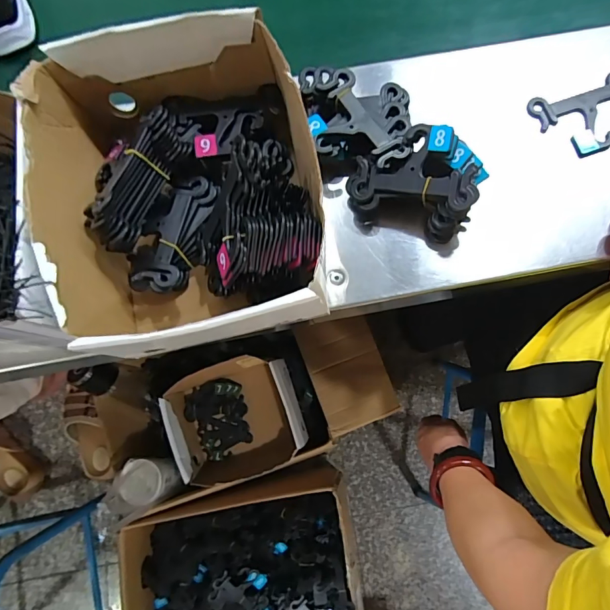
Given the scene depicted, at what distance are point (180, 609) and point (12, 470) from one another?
56.8 cm

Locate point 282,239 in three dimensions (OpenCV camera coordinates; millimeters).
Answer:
(-12, -46, 311)

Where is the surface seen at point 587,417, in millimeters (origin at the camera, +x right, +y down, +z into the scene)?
(245, 97, 310)

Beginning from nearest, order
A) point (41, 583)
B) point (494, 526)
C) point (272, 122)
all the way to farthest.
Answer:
point (494, 526) < point (272, 122) < point (41, 583)

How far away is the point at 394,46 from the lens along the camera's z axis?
446 mm

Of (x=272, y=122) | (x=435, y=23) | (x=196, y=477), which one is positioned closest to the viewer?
(x=272, y=122)

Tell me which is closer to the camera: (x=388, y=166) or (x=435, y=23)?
(x=388, y=166)

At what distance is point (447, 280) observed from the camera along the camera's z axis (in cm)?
35.4

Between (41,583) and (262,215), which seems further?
(41,583)

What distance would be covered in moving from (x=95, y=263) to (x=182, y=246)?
6.9cm

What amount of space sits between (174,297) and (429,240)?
0.769 feet

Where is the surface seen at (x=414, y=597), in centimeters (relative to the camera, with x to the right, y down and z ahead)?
(26.6, 70.1, 88.4)

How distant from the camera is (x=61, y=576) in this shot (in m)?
1.036

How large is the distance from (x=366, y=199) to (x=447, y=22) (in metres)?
0.249

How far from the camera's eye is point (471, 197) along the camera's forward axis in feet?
1.082

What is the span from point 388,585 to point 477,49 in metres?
1.046

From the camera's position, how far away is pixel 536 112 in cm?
38.5

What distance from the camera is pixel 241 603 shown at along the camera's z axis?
77.1 centimetres

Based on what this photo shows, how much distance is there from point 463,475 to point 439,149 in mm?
315

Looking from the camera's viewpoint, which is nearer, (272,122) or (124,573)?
(272,122)

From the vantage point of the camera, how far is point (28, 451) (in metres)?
1.123

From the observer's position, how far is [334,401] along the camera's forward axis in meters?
0.809

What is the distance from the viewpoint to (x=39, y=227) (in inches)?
12.82
